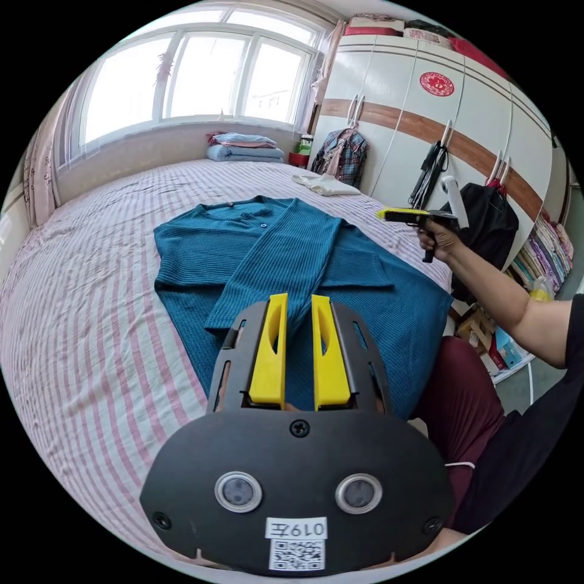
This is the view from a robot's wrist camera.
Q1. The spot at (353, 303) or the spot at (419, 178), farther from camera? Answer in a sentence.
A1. The spot at (419, 178) is further away.

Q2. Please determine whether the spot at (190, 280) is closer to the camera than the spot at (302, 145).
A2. yes

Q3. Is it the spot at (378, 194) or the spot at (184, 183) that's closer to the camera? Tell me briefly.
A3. Should be the spot at (184, 183).

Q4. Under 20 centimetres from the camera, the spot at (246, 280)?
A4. no

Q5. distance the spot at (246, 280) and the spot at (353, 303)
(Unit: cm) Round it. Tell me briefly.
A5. Roughly 25 centimetres in a straight line.

